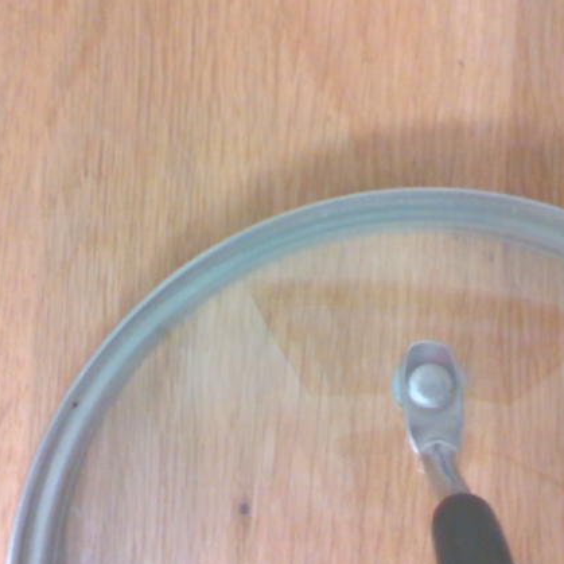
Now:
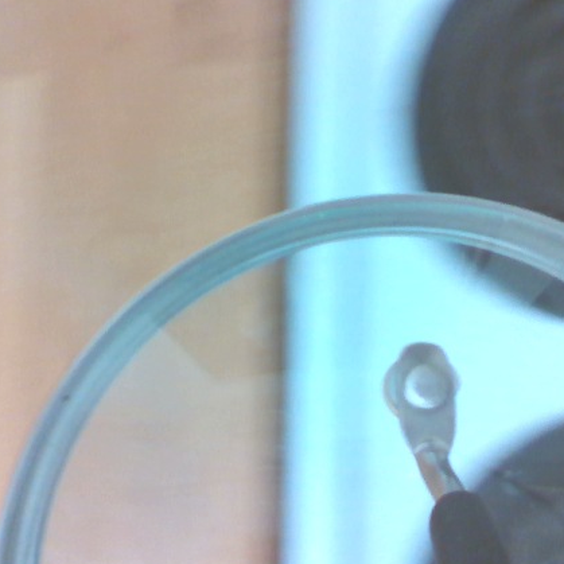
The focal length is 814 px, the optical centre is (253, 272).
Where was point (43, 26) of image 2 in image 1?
out of view
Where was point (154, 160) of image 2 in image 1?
out of view
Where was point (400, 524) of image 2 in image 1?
out of view
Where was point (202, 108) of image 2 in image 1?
out of view
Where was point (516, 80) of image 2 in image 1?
out of view
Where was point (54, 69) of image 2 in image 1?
out of view
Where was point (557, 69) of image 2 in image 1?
out of view
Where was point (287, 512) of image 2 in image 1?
out of view
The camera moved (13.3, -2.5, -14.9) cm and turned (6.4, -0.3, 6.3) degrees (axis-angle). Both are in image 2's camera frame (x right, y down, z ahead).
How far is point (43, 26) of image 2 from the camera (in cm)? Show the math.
Match in image 1: out of view, so can't triangulate
Estimated depth ≈ 34.6 cm
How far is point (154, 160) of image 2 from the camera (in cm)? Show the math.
Match in image 1: out of view, so can't triangulate
Estimated depth ≈ 33.7 cm
